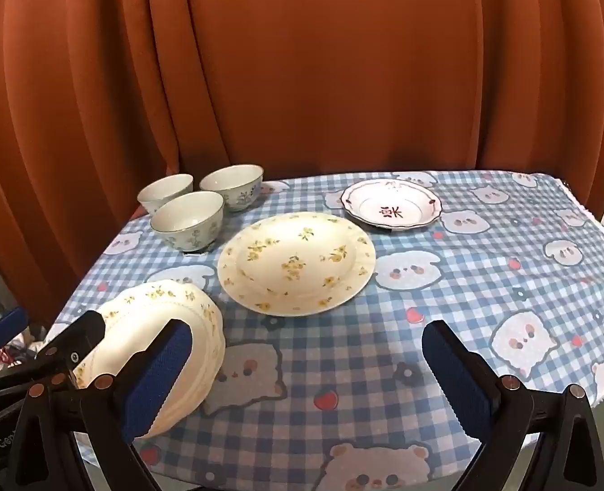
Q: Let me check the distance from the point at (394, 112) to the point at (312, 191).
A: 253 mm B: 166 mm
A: A
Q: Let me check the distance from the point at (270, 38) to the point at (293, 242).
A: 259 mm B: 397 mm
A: B
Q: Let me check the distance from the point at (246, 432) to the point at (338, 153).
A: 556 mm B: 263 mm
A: A
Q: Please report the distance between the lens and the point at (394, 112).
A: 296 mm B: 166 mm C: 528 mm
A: C
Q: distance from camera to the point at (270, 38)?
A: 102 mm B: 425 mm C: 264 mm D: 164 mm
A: B
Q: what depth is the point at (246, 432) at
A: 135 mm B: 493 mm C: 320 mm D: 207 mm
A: D
